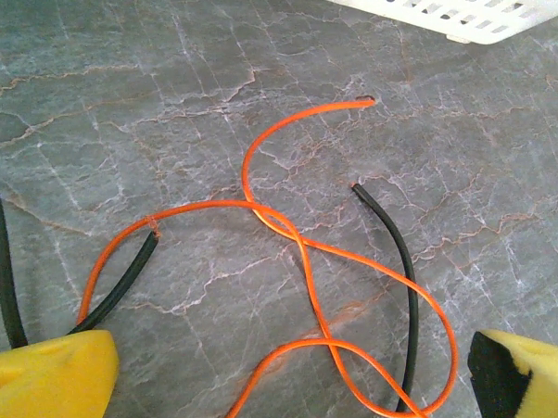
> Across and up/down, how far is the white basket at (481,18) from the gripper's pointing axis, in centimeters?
right 9cm, up 8cm
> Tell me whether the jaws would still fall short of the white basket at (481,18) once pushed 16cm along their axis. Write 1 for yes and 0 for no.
0
